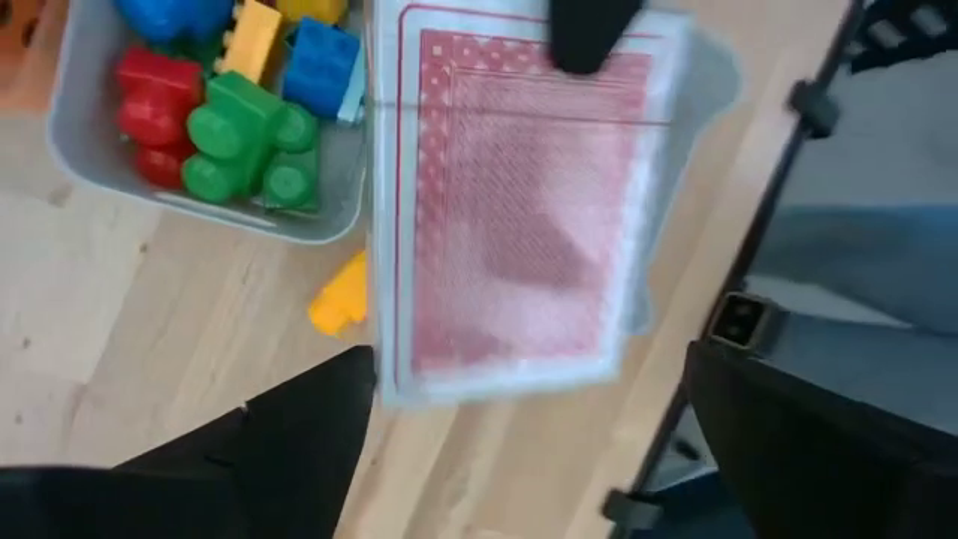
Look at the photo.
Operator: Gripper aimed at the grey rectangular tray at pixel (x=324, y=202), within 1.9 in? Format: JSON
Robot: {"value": false}
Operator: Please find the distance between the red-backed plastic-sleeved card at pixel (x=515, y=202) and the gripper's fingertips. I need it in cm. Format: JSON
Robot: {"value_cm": 3.6}
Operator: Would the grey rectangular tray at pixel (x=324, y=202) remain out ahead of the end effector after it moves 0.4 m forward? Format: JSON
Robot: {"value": false}
